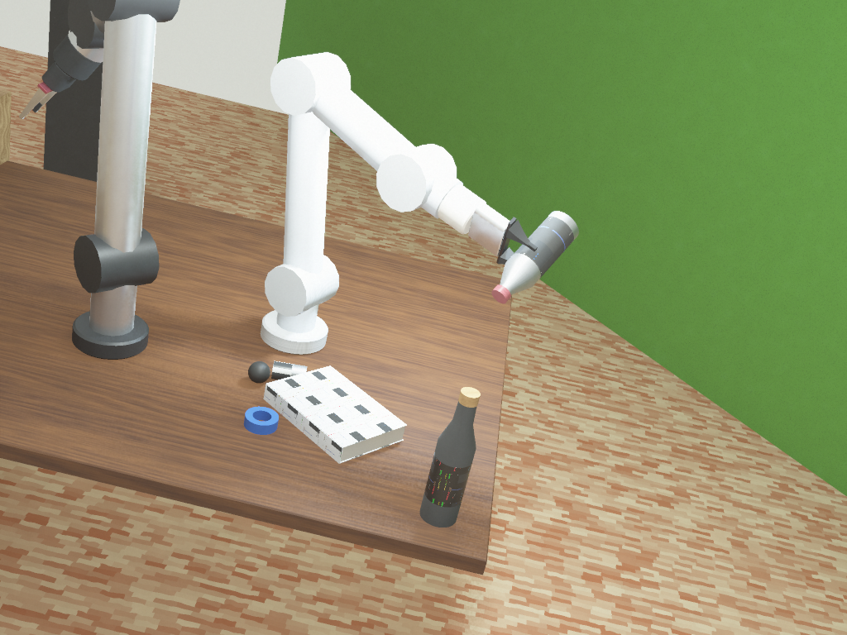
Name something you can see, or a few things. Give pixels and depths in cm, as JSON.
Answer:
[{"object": "battery", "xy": [286, 370], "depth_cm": 186.3}, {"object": "ball", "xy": [259, 372], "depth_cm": 183.3}]

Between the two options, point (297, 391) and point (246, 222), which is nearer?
point (297, 391)

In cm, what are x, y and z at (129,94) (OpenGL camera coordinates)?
(-47.0, 35.7, -164.2)

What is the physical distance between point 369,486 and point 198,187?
348.4 centimetres

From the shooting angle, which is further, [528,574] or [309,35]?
[309,35]

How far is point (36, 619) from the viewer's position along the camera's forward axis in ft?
7.749

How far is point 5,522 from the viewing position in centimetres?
261.9

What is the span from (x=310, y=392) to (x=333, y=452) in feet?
0.498

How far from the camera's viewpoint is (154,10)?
159.7 centimetres

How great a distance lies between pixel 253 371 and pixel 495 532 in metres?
1.381

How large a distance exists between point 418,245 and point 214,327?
2.831 metres

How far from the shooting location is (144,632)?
94.28 inches

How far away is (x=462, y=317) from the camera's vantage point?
89.36 inches

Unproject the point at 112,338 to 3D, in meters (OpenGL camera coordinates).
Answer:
(-0.553, -0.037, -1.823)

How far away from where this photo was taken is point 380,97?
18.386ft

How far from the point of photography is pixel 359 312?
7.169ft

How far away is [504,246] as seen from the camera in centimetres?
172.0

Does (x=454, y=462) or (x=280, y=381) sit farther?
(x=280, y=381)
